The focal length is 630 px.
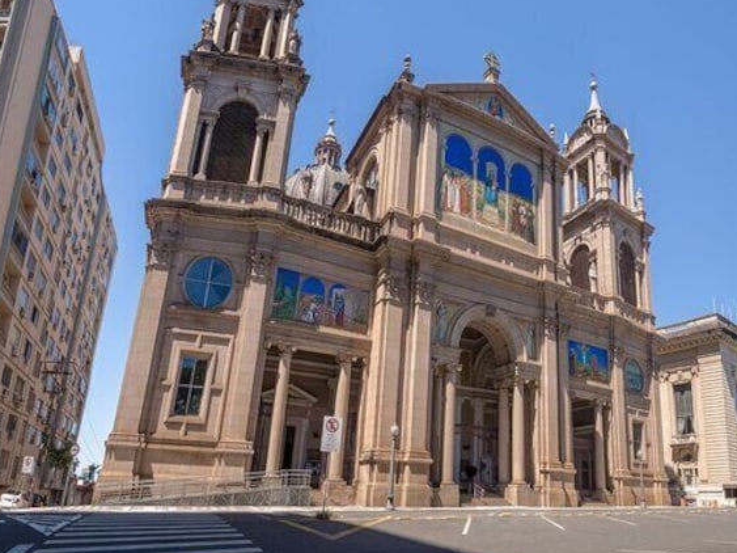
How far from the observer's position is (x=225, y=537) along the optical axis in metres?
13.1

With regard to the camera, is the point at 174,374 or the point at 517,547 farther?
the point at 174,374

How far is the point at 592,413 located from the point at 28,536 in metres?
38.9

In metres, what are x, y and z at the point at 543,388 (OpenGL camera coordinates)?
(10.10, -6.40, -35.89)

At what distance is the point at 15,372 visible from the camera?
51105 mm

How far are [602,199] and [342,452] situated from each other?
90.2 ft

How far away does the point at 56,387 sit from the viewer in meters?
64.6

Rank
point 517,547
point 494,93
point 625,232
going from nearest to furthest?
1. point 517,547
2. point 494,93
3. point 625,232

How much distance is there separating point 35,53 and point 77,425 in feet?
162

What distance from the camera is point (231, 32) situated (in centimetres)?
3632

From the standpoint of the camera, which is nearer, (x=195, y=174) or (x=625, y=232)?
(x=195, y=174)

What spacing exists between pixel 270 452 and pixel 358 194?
59.4 feet

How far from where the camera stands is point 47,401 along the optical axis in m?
63.3

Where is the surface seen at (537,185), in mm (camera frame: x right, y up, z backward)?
(11139, 5996, -40594)

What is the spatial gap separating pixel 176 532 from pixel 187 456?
14.2m

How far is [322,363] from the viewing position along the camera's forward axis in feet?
116

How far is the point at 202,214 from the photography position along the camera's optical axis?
30.6 meters

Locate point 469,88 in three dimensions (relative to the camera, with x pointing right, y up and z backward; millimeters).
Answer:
(6319, 11745, -38576)

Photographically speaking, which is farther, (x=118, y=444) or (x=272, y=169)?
(x=272, y=169)

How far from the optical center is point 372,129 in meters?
40.6

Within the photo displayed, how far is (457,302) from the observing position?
114 ft

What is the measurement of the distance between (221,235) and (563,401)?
70.4 ft

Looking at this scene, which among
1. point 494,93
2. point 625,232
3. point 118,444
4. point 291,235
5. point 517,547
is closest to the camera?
point 517,547
